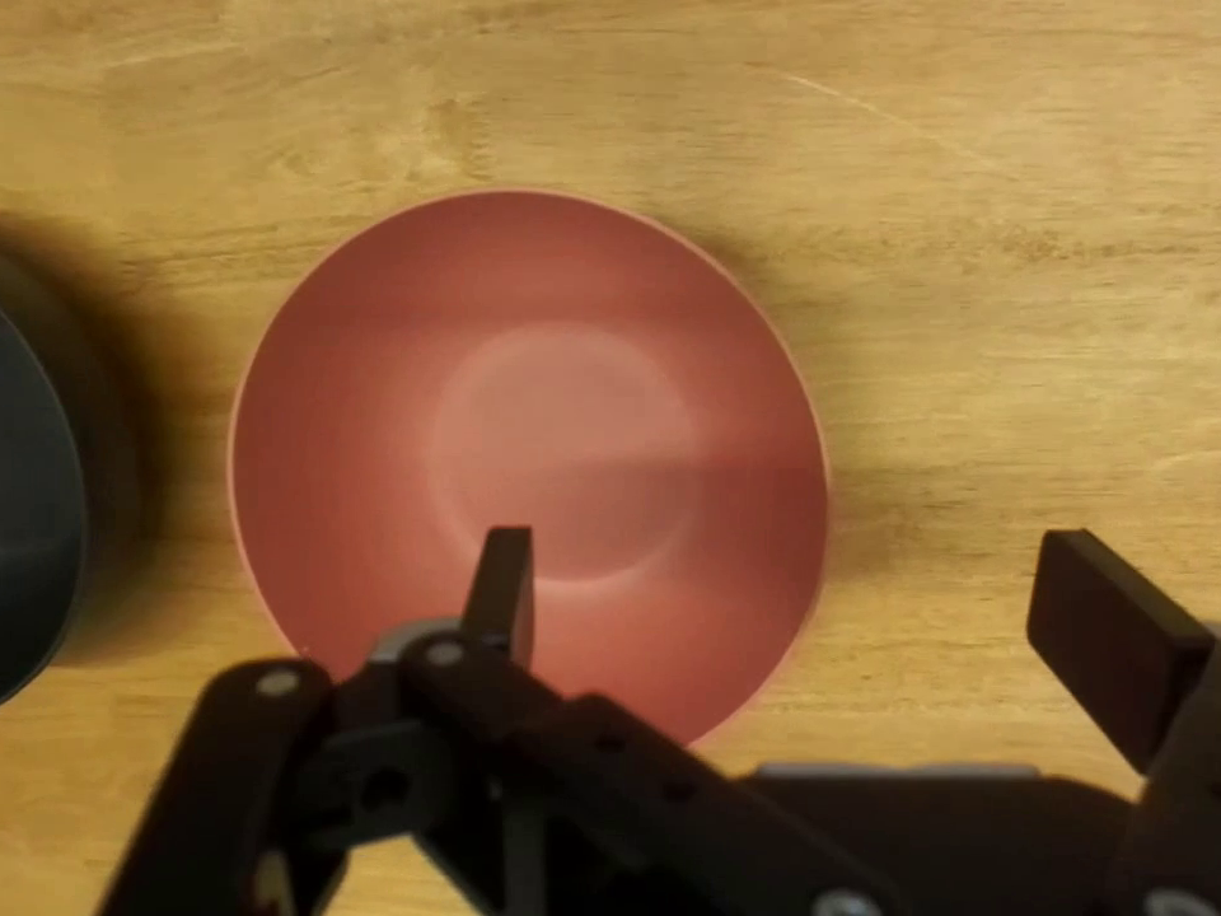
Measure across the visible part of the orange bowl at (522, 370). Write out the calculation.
Real size ≈ 16.9 cm
Opposite edges: (238, 396), (827, 505)
Apparent size = √((827 - 238)² + (505 - 396)²) = 599 px
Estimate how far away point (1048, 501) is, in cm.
29.8
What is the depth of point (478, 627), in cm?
12.4
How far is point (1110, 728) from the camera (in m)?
0.136
